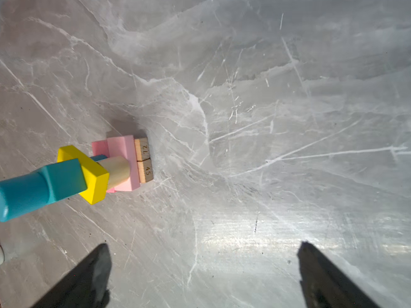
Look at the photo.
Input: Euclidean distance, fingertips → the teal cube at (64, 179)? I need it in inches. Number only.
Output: 6.2
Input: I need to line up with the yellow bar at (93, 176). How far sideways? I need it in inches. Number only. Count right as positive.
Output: -4.1
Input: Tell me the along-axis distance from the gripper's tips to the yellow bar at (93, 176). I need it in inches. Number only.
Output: 4.0
